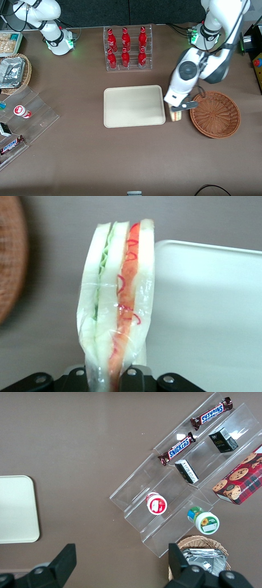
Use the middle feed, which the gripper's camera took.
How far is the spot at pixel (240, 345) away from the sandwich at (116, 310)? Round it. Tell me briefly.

About 26 cm.

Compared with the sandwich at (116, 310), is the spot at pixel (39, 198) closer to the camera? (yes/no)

no

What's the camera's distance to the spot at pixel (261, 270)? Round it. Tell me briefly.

The depth is 29 cm.

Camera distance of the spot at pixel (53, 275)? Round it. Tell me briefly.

31 cm.

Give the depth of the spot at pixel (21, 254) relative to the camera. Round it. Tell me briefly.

I'd estimate 25 cm.

